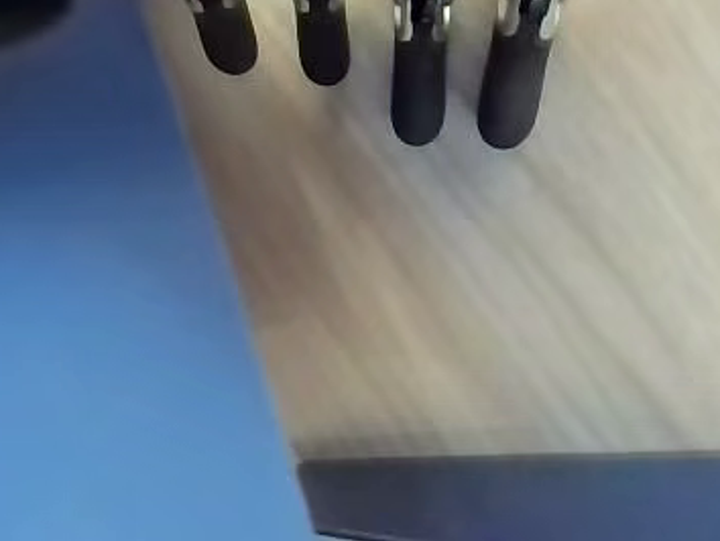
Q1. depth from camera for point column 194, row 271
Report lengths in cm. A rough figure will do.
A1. 8 cm.

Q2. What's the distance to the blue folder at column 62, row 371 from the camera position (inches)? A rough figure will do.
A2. 3 in.

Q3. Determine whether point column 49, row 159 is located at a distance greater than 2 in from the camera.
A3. Yes.

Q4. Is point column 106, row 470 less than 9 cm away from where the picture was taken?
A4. Yes.

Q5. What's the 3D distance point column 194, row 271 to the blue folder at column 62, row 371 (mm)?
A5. 18 mm.

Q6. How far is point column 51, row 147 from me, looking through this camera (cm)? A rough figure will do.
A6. 7 cm.

